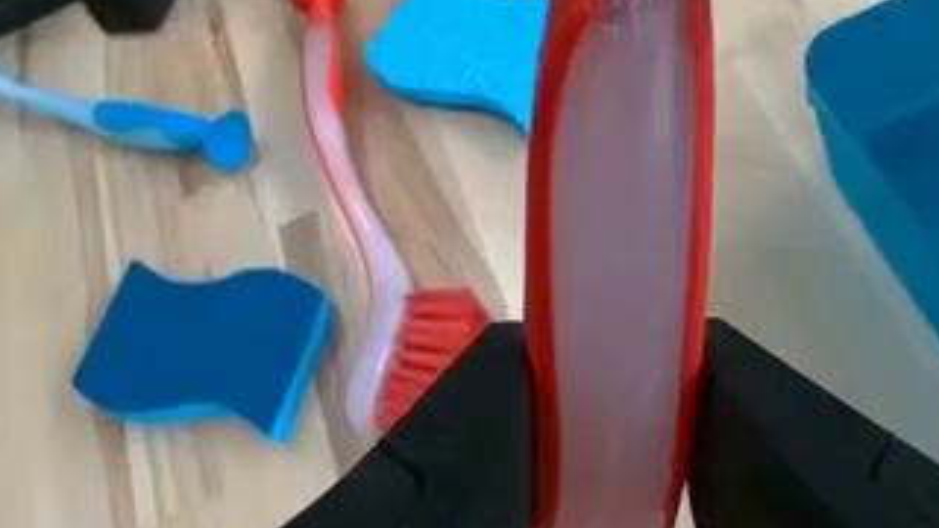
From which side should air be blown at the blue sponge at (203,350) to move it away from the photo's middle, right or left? Right
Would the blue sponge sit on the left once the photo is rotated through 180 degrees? No
